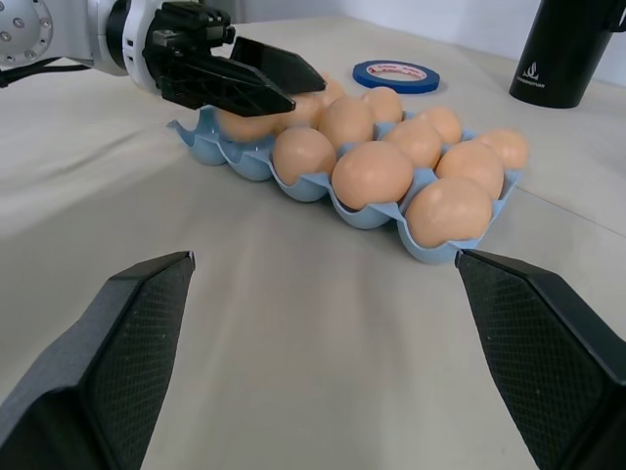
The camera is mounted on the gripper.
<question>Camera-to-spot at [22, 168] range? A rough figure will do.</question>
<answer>About 303 mm.</answer>
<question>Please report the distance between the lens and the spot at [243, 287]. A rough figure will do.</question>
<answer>About 209 mm.</answer>
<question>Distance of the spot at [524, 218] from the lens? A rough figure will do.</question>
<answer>About 274 mm.</answer>
